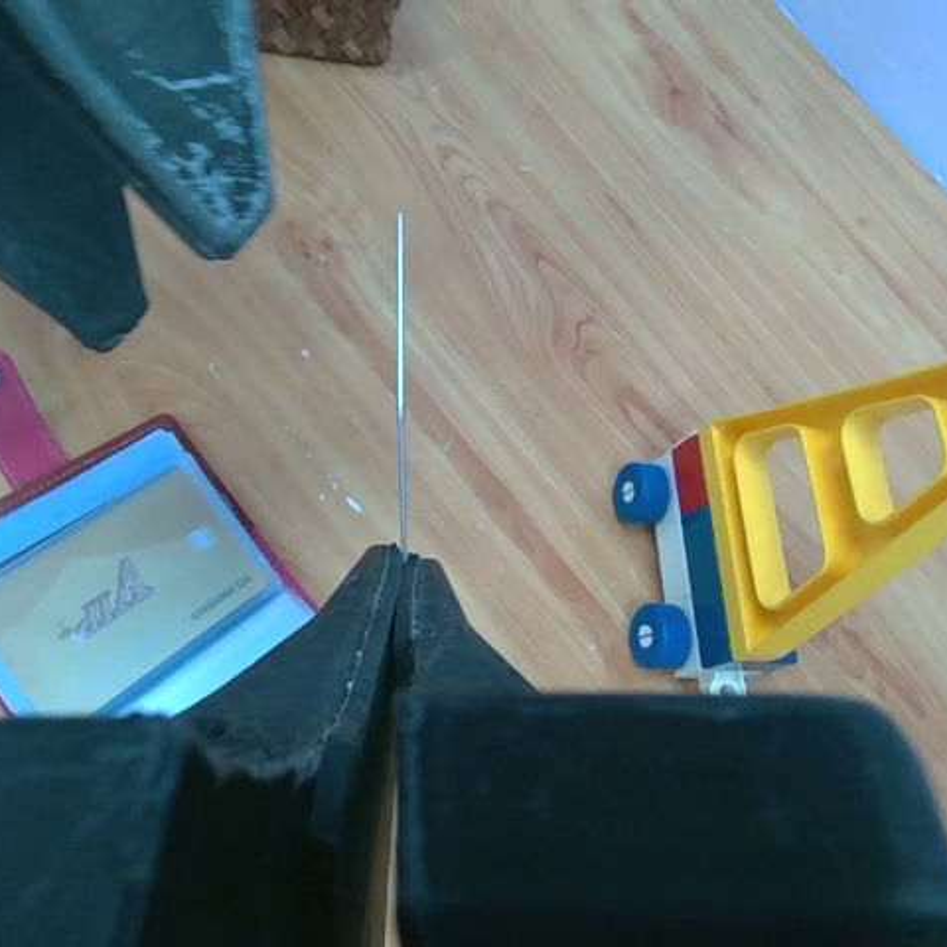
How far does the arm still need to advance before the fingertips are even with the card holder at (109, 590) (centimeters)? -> 7.0 centimeters
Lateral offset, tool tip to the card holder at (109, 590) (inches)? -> 4.1 inches to the left
